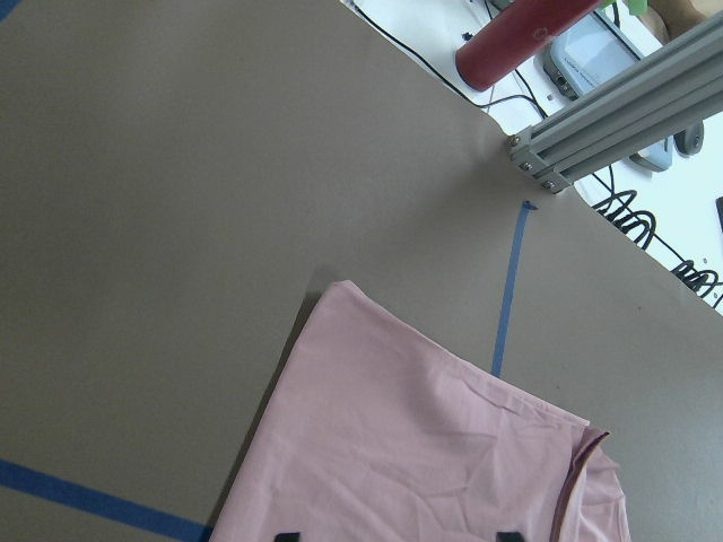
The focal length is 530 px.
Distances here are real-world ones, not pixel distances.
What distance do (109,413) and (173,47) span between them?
23.0 cm

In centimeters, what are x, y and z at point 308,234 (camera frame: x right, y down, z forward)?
(-3.6, -2.7, 35.5)

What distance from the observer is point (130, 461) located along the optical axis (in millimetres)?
261

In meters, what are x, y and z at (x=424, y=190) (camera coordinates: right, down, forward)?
(0.050, -0.068, 0.427)

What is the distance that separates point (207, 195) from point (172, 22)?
0.404 feet

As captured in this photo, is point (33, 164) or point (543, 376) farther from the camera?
point (543, 376)

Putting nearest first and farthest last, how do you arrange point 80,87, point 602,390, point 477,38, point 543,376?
point 80,87 → point 543,376 → point 602,390 → point 477,38

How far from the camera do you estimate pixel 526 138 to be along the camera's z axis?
48.3 centimetres

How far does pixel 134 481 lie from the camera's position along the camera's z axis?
0.259 metres

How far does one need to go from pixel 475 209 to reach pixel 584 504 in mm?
259

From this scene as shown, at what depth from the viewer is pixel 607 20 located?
876 mm

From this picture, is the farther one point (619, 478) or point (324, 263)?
point (619, 478)

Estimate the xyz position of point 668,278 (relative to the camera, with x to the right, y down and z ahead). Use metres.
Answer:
(0.353, 0.005, 0.606)

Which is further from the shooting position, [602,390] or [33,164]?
[602,390]

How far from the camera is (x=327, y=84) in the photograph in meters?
0.402

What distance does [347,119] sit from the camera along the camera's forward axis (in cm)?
40.4

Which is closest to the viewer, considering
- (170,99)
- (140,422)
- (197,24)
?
(140,422)

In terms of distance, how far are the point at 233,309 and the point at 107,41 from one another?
18.0 cm

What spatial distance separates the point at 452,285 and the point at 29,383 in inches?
11.27

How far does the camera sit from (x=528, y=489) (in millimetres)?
398

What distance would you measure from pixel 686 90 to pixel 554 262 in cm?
17.8

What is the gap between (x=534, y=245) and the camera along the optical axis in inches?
19.18

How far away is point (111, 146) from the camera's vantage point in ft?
0.983
